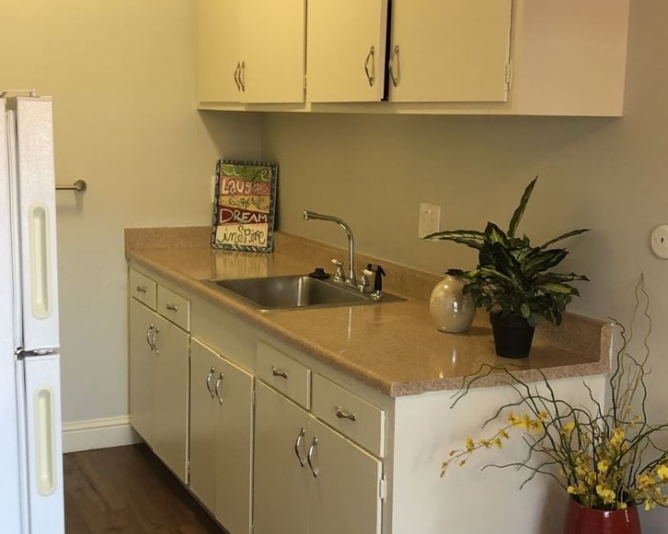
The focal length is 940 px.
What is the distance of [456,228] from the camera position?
9.47ft

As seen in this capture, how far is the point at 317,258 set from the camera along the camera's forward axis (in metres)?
3.68

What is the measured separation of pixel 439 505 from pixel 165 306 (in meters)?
1.73

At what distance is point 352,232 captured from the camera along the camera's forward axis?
349 cm

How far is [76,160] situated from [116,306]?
65 centimetres

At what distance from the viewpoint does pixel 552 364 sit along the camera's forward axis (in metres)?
2.24

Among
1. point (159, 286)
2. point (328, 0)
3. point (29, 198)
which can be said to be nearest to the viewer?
point (29, 198)

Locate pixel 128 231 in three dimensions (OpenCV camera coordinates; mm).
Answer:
(-884, -151, 4007)

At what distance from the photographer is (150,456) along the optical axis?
401cm

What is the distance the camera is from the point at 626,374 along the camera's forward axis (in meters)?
2.26

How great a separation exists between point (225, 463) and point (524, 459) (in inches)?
45.3

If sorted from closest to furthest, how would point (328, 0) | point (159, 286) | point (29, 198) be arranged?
point (29, 198) → point (328, 0) → point (159, 286)

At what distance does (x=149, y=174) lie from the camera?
4.03 meters

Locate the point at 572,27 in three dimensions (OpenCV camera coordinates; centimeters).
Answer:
(54, -54, 212)

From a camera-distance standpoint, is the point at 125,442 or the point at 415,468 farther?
the point at 125,442

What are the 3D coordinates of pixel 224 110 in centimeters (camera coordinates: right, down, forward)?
(-45, -64, 383)

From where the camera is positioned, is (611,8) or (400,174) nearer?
(611,8)

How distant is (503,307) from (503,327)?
0.16 ft

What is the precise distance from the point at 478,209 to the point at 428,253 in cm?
31

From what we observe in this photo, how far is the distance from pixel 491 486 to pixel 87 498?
1923 millimetres

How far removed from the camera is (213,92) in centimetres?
382

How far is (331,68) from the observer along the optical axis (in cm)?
281
